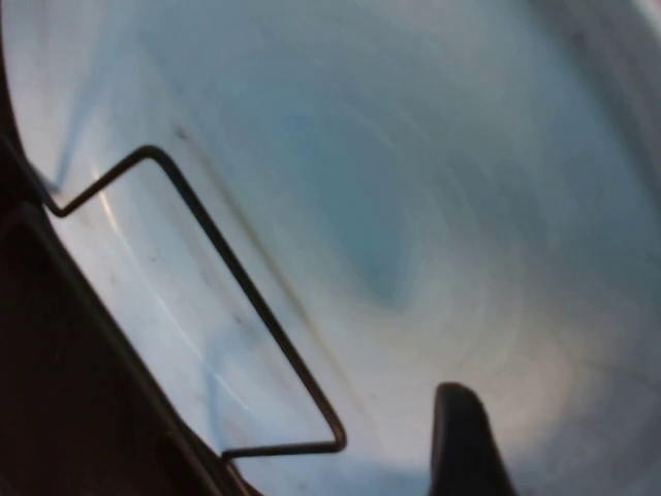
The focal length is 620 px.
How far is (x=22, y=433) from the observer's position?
0.699 feet

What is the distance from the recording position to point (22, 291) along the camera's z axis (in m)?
0.223

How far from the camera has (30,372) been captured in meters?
0.218

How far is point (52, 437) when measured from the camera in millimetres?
218

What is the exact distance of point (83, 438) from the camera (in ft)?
0.734

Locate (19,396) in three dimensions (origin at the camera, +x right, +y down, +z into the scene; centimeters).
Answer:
(-10.3, 4.8, 21.5)

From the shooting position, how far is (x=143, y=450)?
0.237 metres

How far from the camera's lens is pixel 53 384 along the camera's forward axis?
0.728 ft

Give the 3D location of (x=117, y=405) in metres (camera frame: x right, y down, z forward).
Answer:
(-0.077, 0.056, 0.234)

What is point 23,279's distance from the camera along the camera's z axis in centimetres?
22.5

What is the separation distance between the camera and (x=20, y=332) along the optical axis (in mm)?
219

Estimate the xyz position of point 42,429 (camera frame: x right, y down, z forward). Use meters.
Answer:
(-0.096, 0.060, 0.217)
